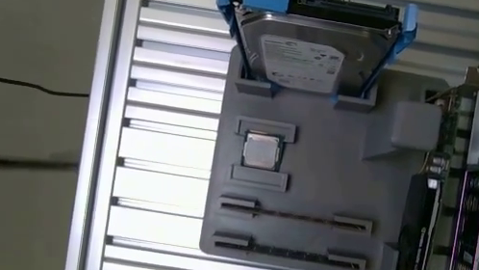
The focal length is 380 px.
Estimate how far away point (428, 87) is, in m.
0.37
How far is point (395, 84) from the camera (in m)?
0.37
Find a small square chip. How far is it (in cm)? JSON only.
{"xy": [263, 150], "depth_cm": 36.4}
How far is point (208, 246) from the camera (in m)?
0.37
